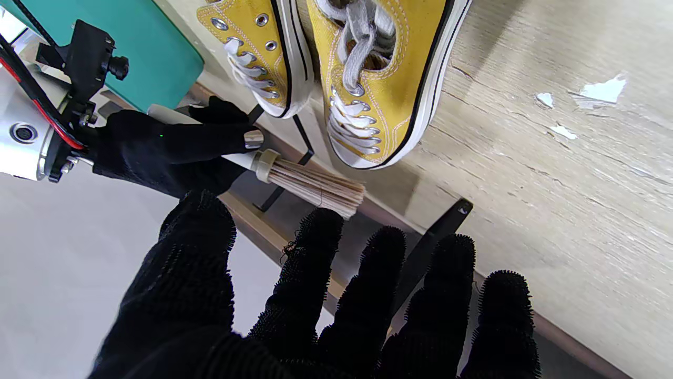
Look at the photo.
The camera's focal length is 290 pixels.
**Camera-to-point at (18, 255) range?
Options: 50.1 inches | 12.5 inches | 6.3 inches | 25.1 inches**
25.1 inches

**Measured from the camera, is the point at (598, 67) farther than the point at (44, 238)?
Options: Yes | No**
No

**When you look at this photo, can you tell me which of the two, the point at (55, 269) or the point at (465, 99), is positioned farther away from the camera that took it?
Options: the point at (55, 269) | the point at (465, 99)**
the point at (55, 269)

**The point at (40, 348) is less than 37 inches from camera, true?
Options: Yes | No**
Yes

